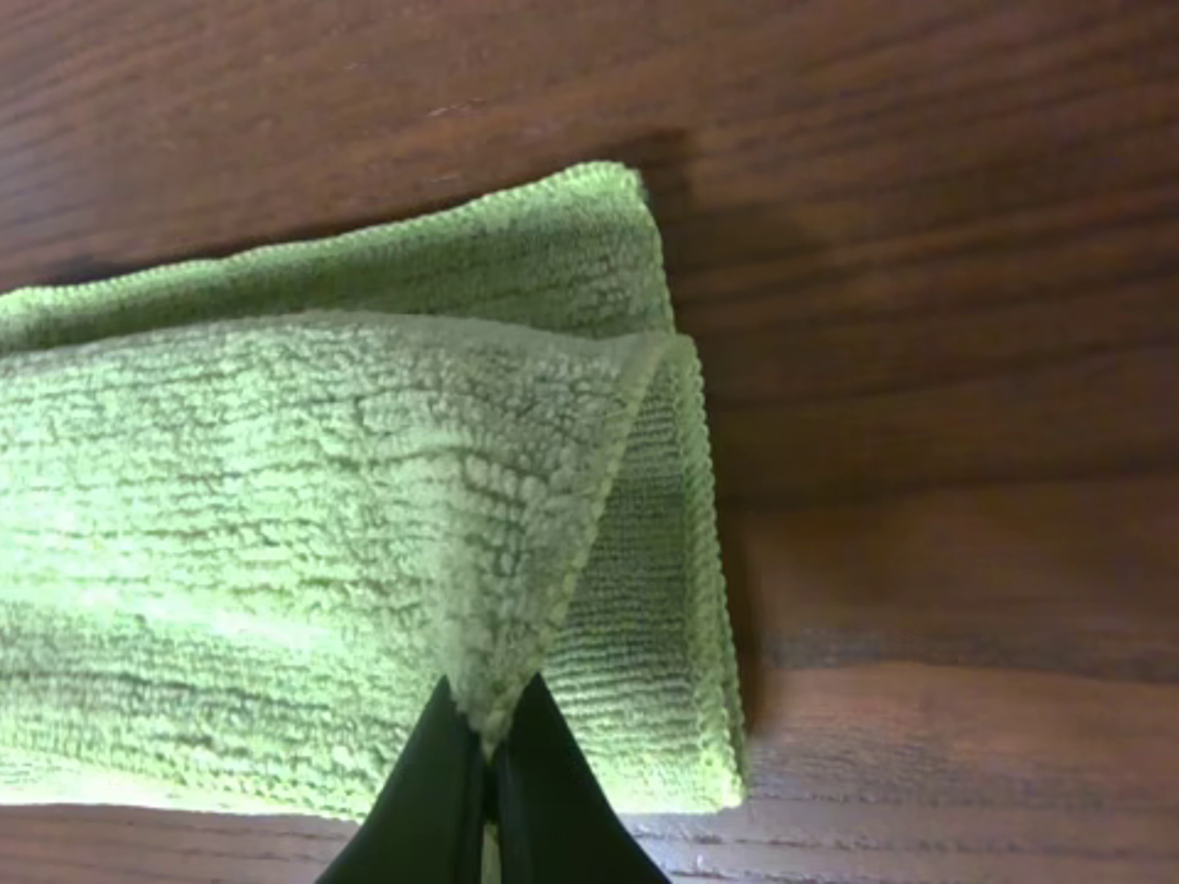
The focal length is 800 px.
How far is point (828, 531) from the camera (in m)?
0.128
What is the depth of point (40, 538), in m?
0.159
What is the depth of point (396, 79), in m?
0.162
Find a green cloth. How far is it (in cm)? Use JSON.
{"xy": [128, 516], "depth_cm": 14.8}
